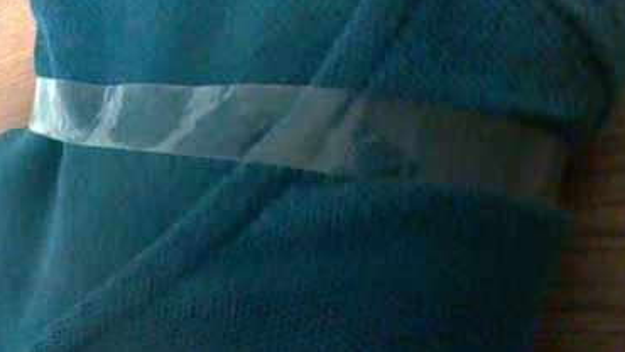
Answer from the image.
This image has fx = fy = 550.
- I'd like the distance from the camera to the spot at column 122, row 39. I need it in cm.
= 9.8
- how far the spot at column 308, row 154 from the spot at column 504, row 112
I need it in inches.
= 1.1
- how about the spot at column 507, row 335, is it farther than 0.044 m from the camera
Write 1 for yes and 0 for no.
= 1
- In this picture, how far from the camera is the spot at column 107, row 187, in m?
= 0.092
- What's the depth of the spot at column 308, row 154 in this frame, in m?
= 0.079
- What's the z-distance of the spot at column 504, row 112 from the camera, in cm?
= 7.9
